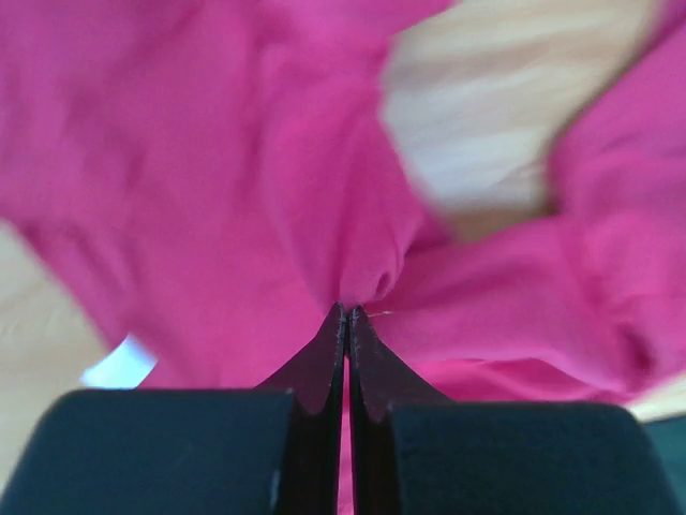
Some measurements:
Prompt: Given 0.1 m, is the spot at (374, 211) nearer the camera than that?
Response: no

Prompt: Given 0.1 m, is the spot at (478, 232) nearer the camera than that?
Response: no

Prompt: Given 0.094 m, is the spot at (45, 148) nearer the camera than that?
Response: no

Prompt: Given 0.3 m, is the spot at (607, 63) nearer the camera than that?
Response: yes

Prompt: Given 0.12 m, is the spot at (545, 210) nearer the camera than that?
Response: no

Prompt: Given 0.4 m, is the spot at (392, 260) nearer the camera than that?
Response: yes

